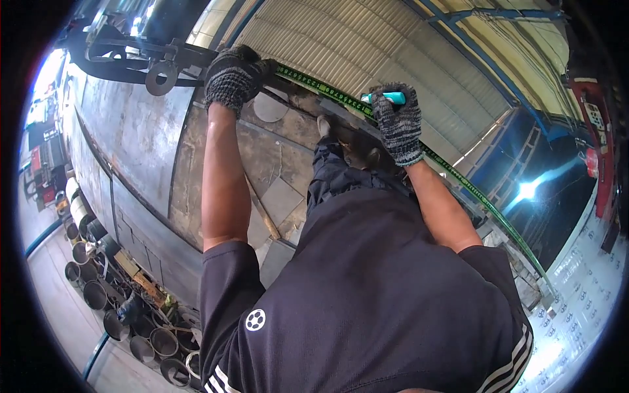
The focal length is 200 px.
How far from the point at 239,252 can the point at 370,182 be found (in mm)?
457

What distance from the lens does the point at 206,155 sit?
10.97 inches

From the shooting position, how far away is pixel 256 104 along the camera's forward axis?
1268 mm

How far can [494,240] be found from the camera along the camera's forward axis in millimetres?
1504

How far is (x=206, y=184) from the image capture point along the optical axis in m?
0.283

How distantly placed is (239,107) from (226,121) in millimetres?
31

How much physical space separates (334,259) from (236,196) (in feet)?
0.629

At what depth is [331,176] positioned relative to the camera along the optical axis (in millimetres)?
637

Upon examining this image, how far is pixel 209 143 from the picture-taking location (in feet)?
0.900

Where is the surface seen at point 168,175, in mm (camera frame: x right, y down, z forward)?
(-1608, -157, 1566)

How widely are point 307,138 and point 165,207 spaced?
180.8cm

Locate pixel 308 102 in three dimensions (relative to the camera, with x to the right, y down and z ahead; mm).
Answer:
(-125, -602, 1266)

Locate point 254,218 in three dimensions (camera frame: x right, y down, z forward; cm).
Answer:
(-61.3, 23.0, 161.0)

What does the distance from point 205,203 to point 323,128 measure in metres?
1.090

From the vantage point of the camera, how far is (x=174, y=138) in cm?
141.6

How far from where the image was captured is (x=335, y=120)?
1.293 m

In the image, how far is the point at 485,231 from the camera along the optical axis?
144.1 centimetres
